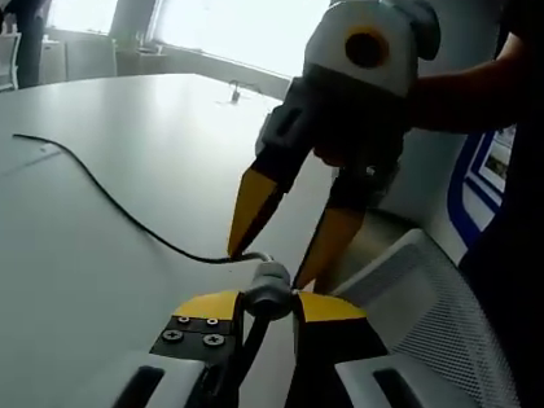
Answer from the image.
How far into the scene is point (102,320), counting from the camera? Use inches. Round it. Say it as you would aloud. Nine inches
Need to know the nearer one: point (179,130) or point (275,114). Point (275,114)
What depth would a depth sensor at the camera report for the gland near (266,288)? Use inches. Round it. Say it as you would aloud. Four inches
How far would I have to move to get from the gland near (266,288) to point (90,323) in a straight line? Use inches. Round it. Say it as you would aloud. Ten inches
